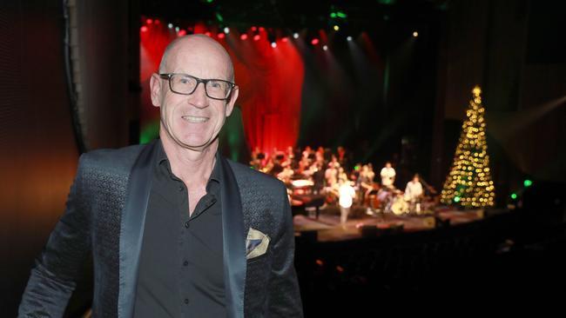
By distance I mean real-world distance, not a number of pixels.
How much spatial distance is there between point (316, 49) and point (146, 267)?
15.1 m

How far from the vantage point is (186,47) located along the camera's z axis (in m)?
1.70

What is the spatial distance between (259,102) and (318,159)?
3.20 meters

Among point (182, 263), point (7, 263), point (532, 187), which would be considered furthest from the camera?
point (532, 187)

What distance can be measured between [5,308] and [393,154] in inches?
613

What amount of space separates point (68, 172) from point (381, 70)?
48.3 feet

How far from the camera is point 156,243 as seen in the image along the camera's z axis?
168 centimetres

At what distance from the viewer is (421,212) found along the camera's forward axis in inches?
456

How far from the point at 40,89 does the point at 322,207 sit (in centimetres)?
972

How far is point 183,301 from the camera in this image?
1640 millimetres

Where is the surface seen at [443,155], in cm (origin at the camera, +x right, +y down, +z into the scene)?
(488, -12, 1548)

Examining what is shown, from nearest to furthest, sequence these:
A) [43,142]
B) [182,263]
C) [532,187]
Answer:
[182,263], [43,142], [532,187]

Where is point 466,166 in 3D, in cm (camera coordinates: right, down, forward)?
(462, 19, 1285)

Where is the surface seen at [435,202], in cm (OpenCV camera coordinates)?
(380, 109, 1270)

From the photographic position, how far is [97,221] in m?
1.66

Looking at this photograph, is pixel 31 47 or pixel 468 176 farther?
pixel 468 176

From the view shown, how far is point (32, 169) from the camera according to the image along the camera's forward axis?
2.33 m

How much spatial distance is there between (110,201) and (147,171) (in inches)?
6.1

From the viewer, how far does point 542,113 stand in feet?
40.7

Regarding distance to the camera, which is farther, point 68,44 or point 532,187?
point 532,187

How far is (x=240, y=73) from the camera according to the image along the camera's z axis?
14867 mm

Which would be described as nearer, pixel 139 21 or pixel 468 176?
pixel 139 21

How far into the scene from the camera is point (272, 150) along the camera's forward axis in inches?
629
